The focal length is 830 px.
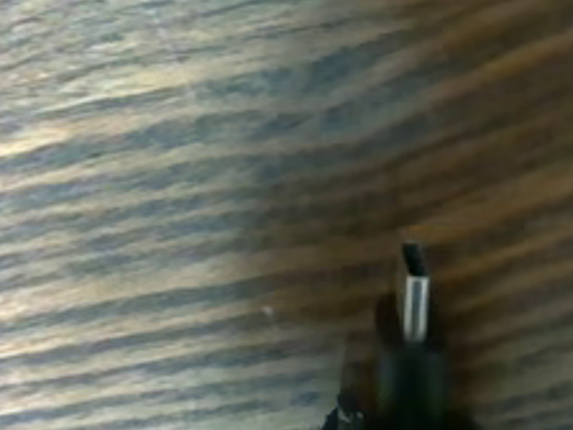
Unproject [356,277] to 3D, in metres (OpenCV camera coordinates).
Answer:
(0.008, 0.007, 0.095)

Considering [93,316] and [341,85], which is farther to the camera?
[93,316]

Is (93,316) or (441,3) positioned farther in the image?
(93,316)

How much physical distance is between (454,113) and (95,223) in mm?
45

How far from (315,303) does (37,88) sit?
0.040 metres

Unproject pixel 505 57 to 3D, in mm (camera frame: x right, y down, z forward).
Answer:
(22, -16, 81)

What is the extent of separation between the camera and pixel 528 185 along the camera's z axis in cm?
8.5

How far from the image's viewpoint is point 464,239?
0.089 meters

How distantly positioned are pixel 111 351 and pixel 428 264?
0.140 ft

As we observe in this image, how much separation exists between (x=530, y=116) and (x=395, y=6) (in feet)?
0.059

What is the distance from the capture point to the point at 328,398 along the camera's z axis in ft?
0.337

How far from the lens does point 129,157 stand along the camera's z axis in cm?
9.8

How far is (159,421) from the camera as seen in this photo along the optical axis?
112mm

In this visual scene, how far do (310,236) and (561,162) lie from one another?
29 millimetres

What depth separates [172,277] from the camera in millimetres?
103

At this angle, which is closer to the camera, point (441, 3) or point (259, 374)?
point (441, 3)

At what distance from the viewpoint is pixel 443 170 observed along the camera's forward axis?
0.087 meters

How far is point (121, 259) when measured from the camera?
0.342ft

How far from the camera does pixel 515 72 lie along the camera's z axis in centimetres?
8.1

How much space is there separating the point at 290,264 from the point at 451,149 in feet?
0.077

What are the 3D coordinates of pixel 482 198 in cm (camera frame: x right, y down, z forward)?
(2.1, -0.2, 8.7)
